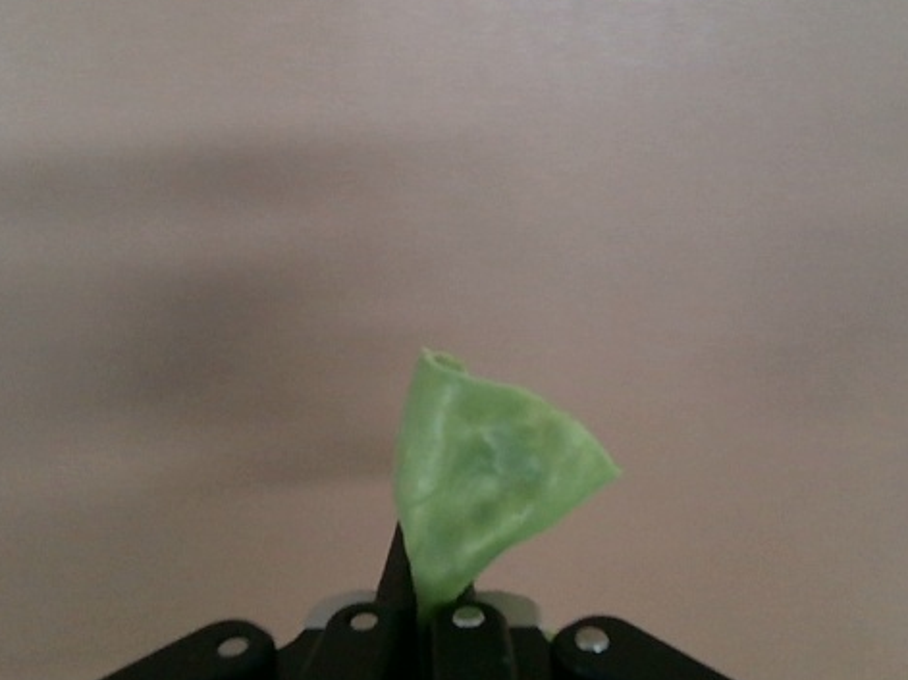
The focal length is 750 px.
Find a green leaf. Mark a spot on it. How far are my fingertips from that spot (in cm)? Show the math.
Where the fingertips would meet: at (435, 553), depth: about 16.4 cm
Green leaf: at (494, 463), depth: about 13.3 cm
Ahead = object depth - fingertip depth = 13.3 - 16.4 = -3.1 cm
Right of the fingertips: about 1.3 cm
Down from the fingertips: about -2.8 cm
Distance = sqrt(ahead^2 + right^2 + down^2) = sqrt((-3.1)^2 + 1.3^2 + (-2.8)^2) = 4.4 cm
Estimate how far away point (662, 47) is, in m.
0.361
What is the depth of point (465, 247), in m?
0.380
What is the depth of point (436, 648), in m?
0.109
